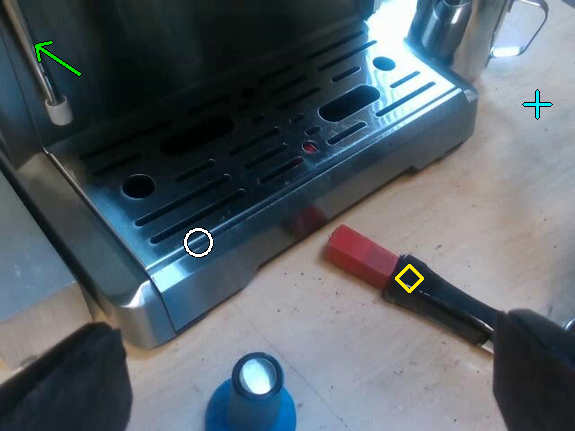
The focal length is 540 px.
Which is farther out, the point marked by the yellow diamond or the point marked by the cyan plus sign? point marked by the cyan plus sign
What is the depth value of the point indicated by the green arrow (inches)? 11.7
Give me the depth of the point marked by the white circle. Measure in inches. 12.4
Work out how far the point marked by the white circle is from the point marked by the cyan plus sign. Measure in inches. 14.6
